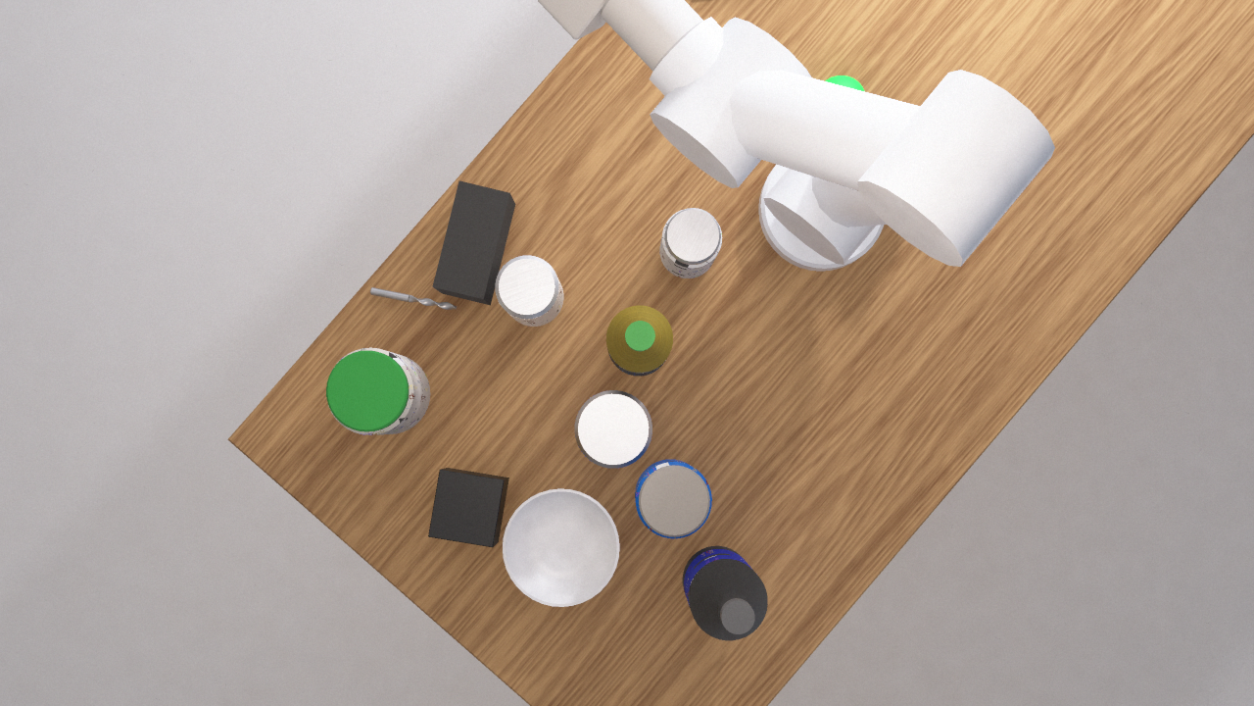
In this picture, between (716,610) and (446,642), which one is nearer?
(716,610)

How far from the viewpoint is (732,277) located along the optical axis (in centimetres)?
158.3

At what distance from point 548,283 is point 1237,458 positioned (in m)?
1.28

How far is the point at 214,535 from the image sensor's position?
2.19m

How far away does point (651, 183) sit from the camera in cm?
158.8

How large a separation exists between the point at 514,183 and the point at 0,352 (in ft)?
3.49

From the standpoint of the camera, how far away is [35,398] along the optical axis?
2.20 m

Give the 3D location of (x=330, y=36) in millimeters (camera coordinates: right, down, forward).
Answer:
(-466, -497, 2227)

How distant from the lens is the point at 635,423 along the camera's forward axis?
1539mm

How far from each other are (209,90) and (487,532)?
3.504ft

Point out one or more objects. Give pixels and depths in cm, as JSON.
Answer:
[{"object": "block", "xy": [474, 242], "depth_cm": 150.6}, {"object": "bowl", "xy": [560, 547], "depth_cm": 156.4}]

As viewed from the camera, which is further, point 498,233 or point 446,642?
point 446,642

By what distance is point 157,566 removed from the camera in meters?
2.19

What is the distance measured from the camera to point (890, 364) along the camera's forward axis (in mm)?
1578

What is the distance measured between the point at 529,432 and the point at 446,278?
200mm

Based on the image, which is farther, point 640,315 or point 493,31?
point 493,31

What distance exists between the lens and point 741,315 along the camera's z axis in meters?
1.58

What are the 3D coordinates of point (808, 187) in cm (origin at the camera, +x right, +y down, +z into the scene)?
(17.9, -16.3, 139.6)
